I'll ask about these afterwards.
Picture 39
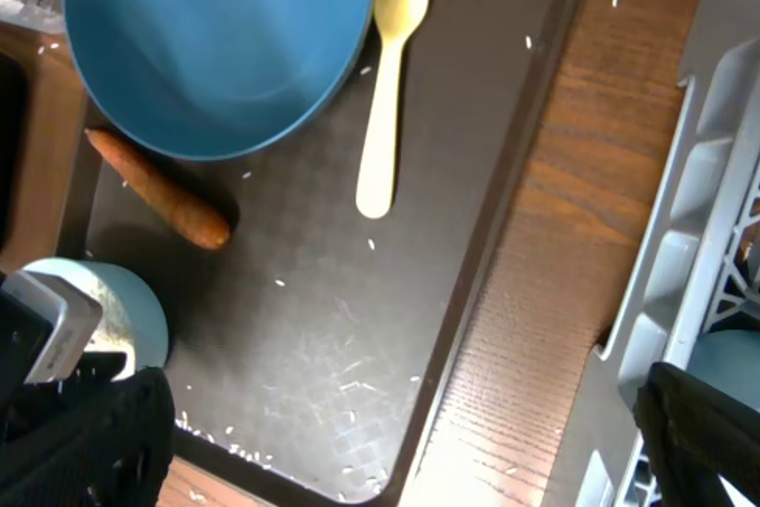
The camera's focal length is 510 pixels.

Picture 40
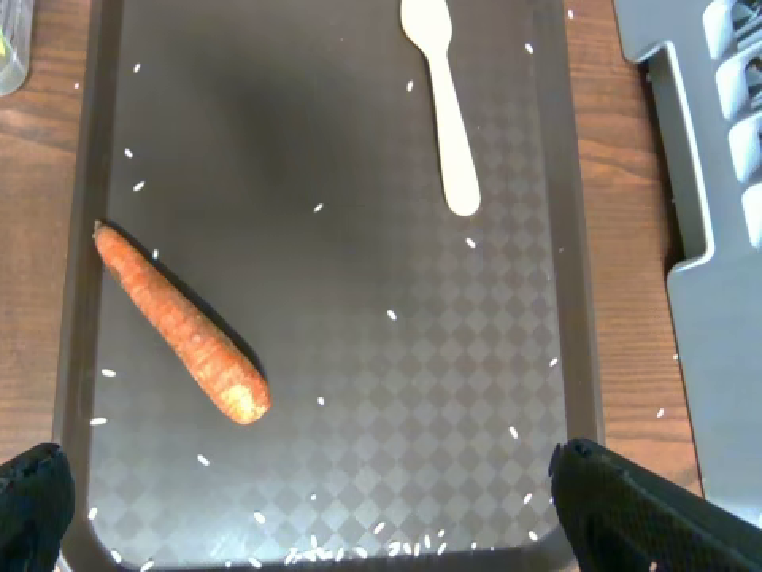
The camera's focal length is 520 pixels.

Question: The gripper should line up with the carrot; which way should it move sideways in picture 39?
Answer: left

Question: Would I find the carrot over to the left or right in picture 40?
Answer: left

